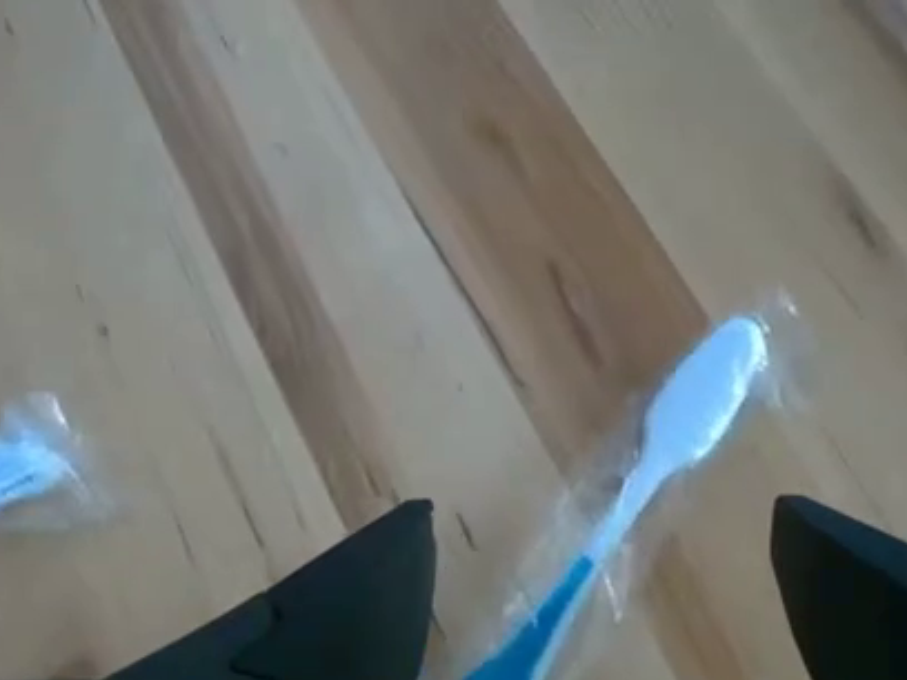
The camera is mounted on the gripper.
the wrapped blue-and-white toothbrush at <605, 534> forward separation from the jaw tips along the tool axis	1.2 cm.
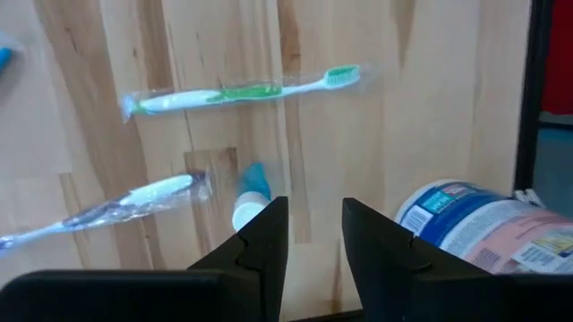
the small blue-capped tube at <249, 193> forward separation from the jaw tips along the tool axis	7.4 cm.
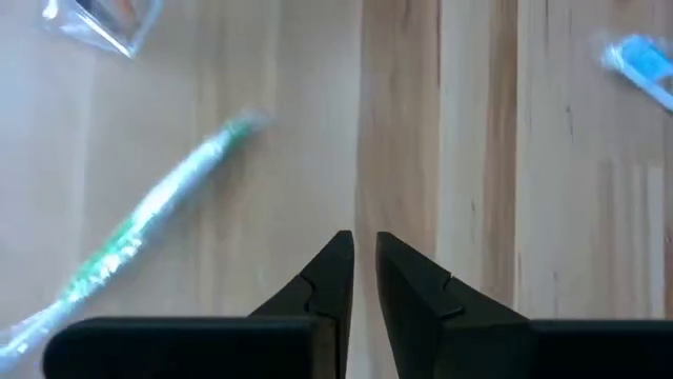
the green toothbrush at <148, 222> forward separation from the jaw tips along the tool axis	5.2 cm.
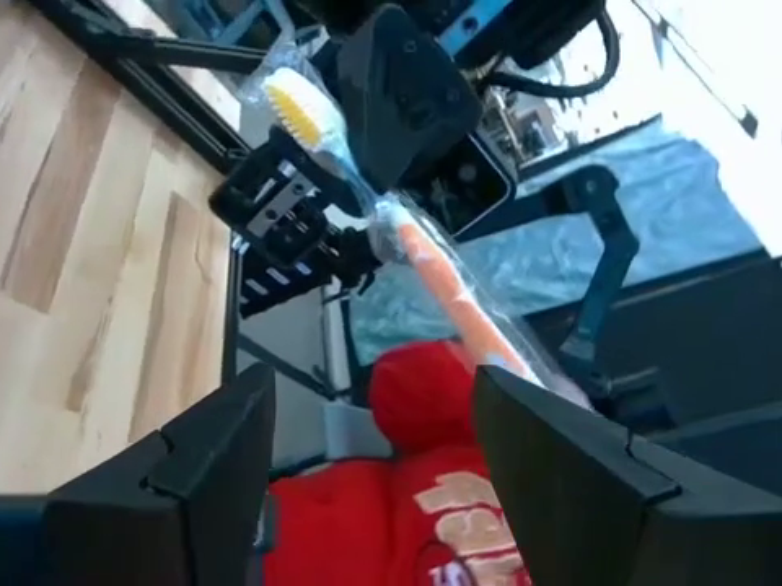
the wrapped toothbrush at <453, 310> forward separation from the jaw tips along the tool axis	5.3 cm.
